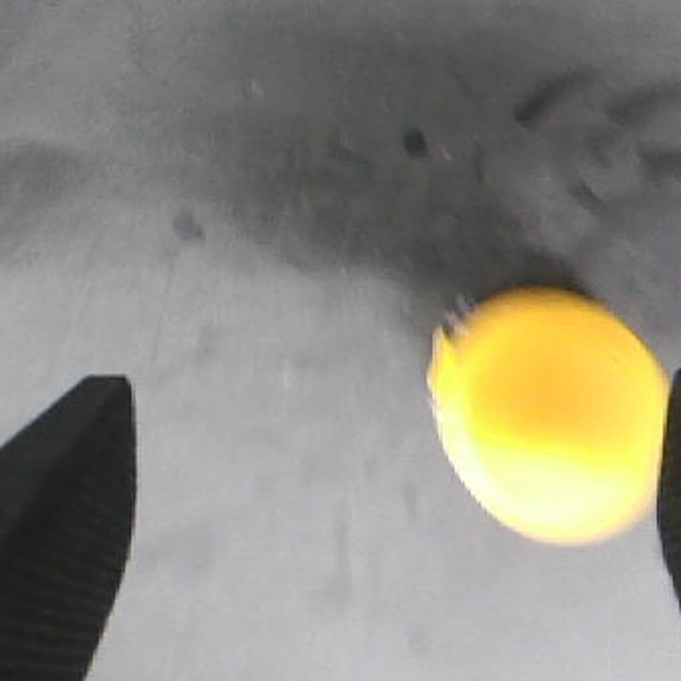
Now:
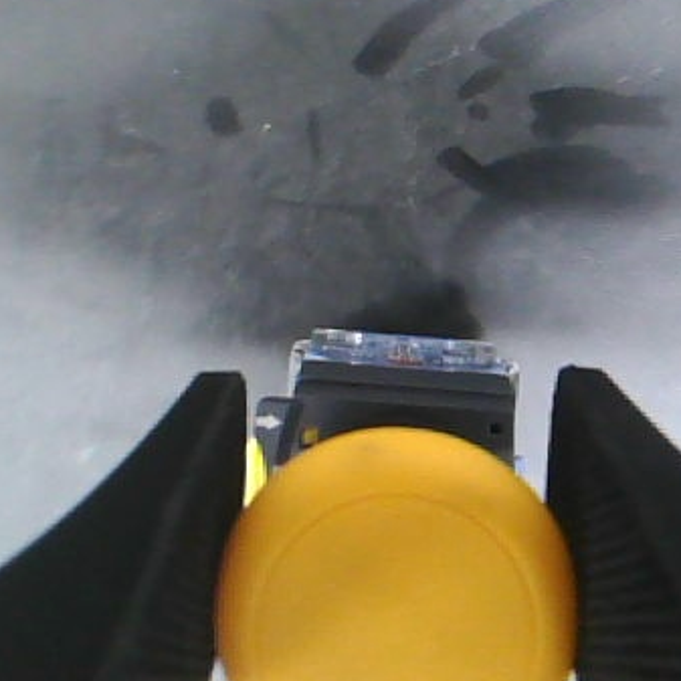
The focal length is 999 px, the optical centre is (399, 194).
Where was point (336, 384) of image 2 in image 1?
moved
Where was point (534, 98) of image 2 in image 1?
[642, 155]
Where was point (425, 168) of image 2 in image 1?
[558, 197]
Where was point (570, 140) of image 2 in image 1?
[668, 189]
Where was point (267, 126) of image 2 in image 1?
[447, 154]
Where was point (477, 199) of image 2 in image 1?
[594, 224]
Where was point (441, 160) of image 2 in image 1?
[570, 192]
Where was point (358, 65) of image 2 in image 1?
[516, 118]
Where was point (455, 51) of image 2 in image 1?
[587, 115]
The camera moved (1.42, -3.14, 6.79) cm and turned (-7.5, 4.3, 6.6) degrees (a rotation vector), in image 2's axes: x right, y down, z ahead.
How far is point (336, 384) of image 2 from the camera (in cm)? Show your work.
Same point in image 1: it moved, so can't triangulate
Estimated depth ≈ 13.6 cm
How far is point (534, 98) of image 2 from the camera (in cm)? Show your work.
Same point in image 1: (642, 155)
Lens distortion: small
Without the rotation = (642, 155) rotated by (7.5, -4.3, -6.6) degrees = (553, 1)
Parallax in y = 1 − 98 = -97 px
Pixels from centre = 1 − 194 = -193 px
Depth = (focal length × move down − pixels from centre × move ahead) / parallax = (999 × (-3.14) − (-193) × 6.79) / (-97) = (-3136.86 − (-1310.47)) / (-97) = -1826.39 / (-97) = 18.8 cm
